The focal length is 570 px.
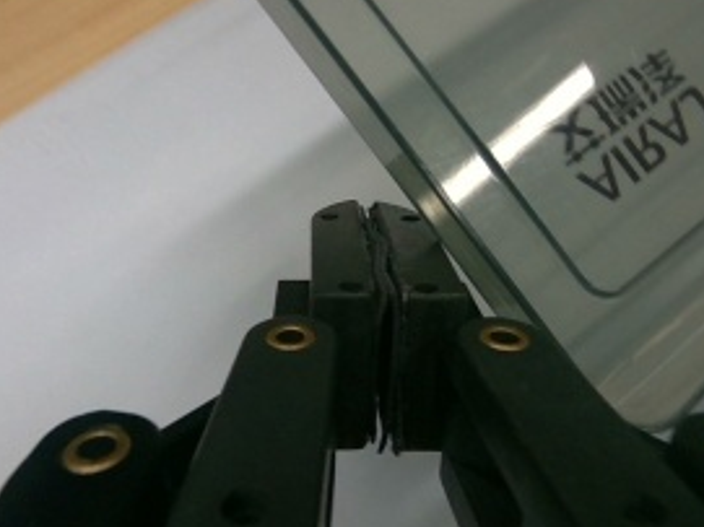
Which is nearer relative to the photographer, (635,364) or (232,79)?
(635,364)

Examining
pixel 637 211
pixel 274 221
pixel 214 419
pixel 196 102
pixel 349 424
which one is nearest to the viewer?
pixel 214 419

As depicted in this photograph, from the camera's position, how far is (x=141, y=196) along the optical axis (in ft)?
0.487

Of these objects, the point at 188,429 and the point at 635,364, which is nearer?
the point at 188,429

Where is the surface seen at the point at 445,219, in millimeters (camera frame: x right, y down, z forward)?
(17, -8, 106)

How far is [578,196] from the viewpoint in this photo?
0.351 feet

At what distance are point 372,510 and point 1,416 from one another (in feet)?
0.283

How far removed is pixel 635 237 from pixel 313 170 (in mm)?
77

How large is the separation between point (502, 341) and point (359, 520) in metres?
0.052

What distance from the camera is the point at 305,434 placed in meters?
0.060

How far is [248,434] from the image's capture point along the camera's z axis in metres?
0.060

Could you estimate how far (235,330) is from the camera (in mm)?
128

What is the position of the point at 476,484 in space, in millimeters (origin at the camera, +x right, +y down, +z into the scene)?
(17, 31, 78)

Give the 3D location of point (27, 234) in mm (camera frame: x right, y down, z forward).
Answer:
(-87, -8, 147)

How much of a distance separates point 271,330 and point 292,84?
10.2 centimetres

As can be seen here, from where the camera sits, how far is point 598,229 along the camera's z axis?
0.106 m

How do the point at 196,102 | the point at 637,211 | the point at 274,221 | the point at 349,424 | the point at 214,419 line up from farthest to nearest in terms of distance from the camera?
the point at 196,102
the point at 274,221
the point at 637,211
the point at 349,424
the point at 214,419

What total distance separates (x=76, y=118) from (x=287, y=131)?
0.065 meters

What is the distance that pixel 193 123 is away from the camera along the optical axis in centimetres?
15.8

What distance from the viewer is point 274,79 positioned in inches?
6.42

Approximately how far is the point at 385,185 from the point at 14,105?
14.6 centimetres

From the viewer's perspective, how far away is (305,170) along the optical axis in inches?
5.80

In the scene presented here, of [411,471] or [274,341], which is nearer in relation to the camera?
[274,341]
